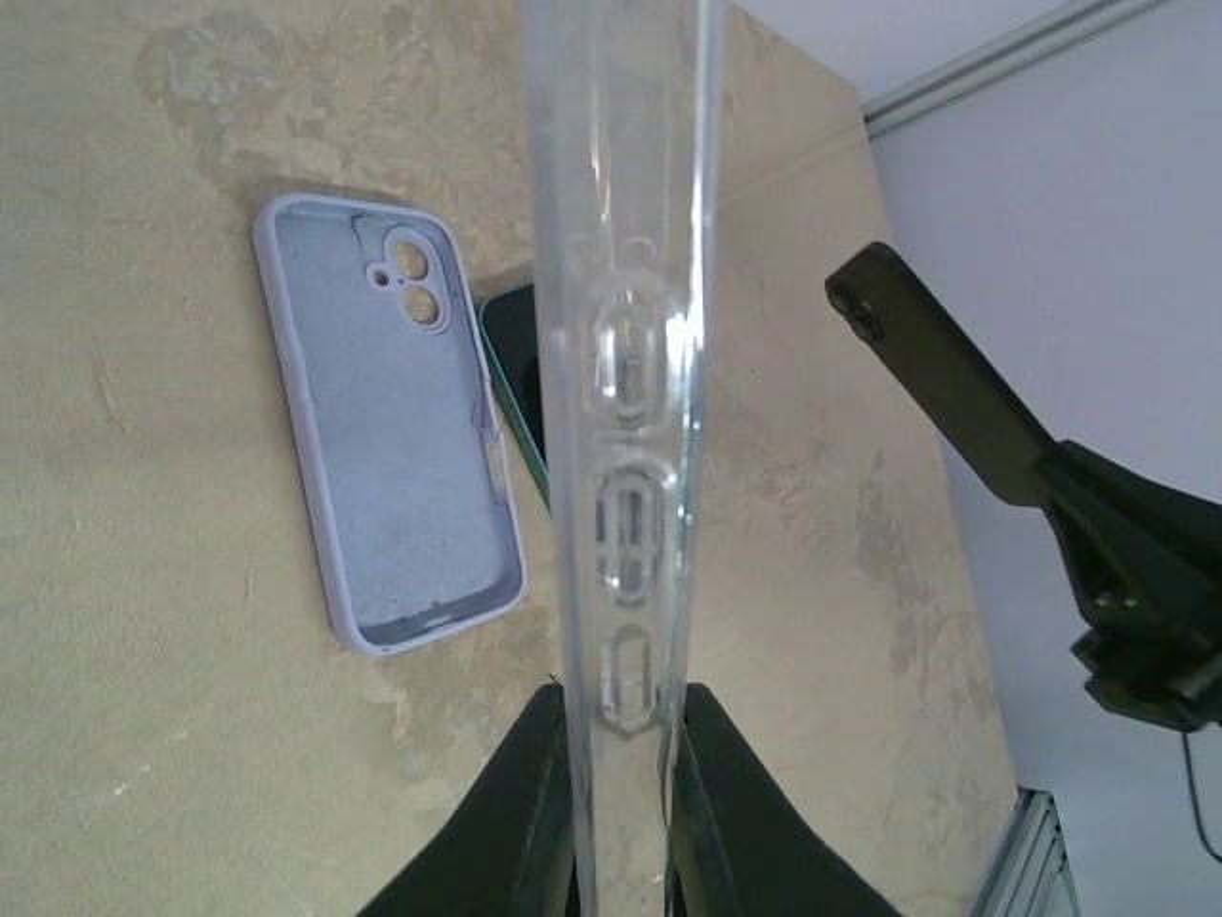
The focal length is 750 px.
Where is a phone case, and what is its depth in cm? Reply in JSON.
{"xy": [401, 447], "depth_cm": 26.0}
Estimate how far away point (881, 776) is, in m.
0.497
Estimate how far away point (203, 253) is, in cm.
22.3
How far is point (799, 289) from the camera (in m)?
0.538
